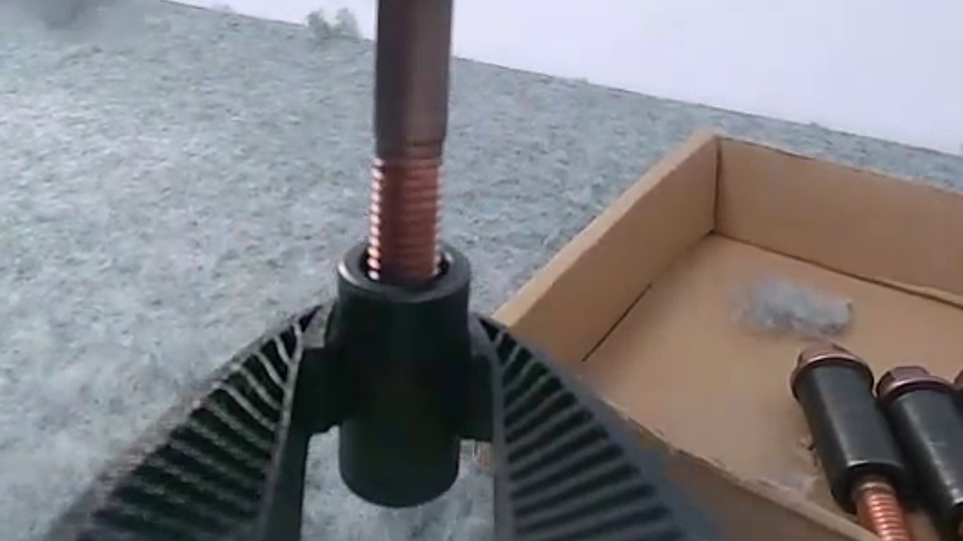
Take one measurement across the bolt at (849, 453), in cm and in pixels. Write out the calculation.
True size: about 1.8 cm
Opposite edges: (821, 464), (893, 438)
Apparent size = sqrt((893 - 821)^2 + (464 - 438)^2) = 77 px
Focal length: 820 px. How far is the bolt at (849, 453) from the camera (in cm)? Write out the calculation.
Distance from the camera = focal length * true size / apparent size = 820 * 1.8 / 77 = 19.2 cm
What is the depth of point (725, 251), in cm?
29.7
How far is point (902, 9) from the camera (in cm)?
38.3
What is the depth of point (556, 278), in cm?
21.0
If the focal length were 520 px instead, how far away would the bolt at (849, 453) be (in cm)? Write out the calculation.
Distance from the camera = focal length * true size / apparent size = 520 * 1.8 / 77 = 12.2 cm
